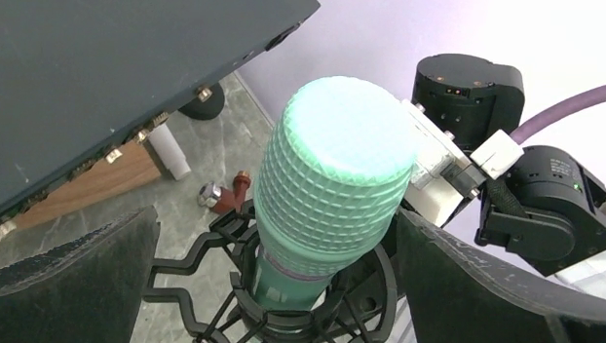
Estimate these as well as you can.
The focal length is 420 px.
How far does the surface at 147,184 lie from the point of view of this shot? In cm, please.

57.2 centimetres

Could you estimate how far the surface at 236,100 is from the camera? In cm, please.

77.3 centimetres

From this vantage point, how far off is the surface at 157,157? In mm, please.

597 millimetres

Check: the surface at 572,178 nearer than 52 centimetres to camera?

yes

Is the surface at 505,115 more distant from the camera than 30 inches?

no

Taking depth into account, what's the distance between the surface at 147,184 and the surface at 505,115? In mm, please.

462 millimetres

